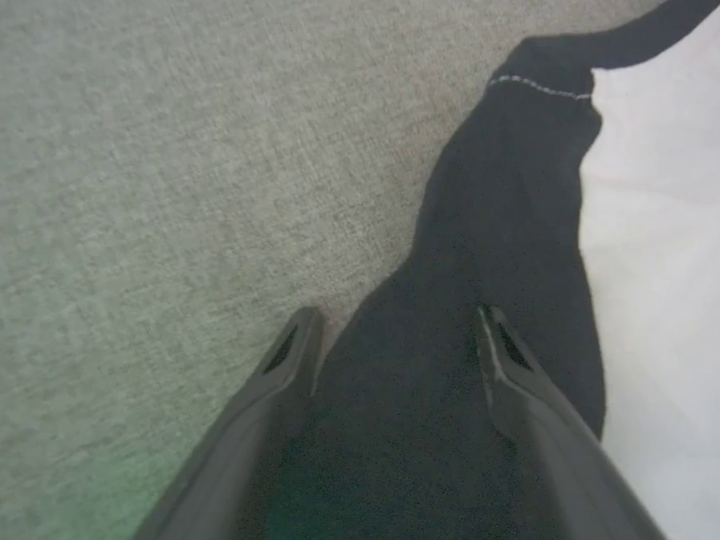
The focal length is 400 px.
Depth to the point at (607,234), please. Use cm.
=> 10.5cm
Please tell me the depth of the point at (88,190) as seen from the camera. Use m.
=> 0.101m
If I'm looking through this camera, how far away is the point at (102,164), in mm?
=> 103mm
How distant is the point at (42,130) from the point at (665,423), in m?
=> 0.179m
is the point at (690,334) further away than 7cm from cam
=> yep
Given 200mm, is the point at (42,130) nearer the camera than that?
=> yep
